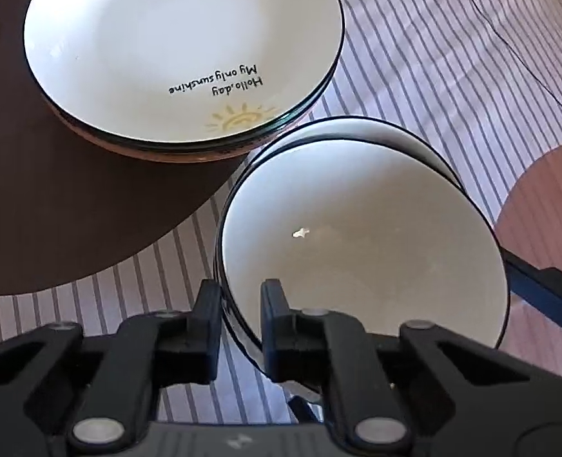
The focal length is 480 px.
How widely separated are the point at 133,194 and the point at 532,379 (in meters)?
0.24

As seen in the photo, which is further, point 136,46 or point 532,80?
point 532,80

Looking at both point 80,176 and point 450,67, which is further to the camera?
point 450,67

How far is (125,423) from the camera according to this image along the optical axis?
0.06m

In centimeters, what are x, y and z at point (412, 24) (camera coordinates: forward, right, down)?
(35.8, 11.0, -16.2)

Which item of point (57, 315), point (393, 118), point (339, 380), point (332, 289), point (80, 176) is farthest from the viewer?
point (393, 118)

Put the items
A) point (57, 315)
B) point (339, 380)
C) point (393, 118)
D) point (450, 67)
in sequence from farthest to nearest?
point (450, 67), point (393, 118), point (57, 315), point (339, 380)

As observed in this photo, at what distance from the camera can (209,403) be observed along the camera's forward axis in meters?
0.24

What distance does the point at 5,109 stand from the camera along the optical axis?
278 mm

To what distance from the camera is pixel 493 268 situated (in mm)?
176

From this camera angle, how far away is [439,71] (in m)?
0.34

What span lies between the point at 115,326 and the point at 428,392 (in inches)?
8.20

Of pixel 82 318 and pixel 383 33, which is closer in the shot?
pixel 82 318

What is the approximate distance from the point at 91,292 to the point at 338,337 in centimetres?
19.9

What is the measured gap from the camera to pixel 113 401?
6.7 centimetres

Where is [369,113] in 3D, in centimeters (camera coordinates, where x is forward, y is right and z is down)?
(32.0, 6.1, -7.8)

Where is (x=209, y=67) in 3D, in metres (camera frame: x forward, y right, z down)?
(0.287, -0.044, -0.100)

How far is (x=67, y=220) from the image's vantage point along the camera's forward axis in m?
0.26

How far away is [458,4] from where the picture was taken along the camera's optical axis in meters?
0.38

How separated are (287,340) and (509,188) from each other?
0.917ft

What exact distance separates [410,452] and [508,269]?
13.8 cm

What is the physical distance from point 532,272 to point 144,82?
239 millimetres

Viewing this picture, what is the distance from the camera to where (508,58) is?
1.200 feet
